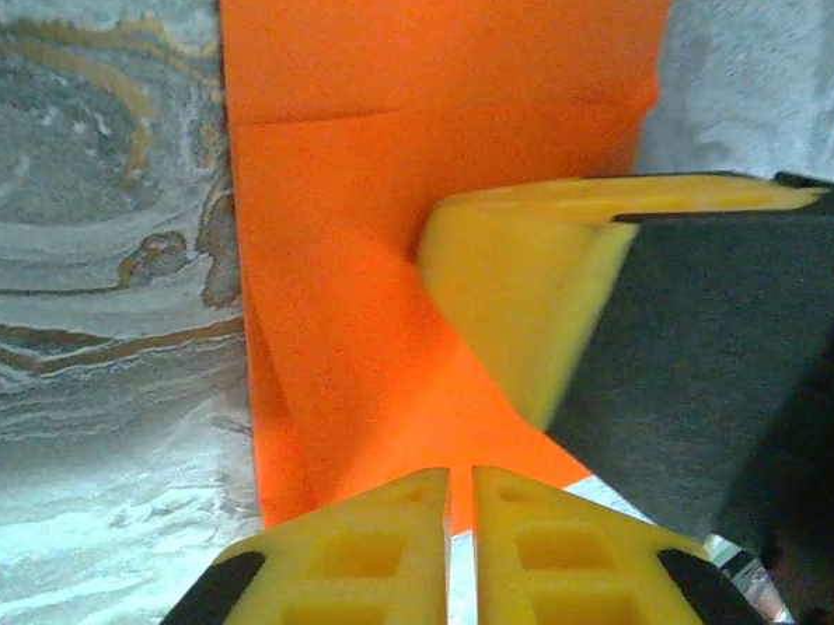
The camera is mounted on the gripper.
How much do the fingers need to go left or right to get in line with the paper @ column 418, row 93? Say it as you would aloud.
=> Seven millimetres left
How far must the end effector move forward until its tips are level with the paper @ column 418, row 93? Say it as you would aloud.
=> Twenty-nine millimetres
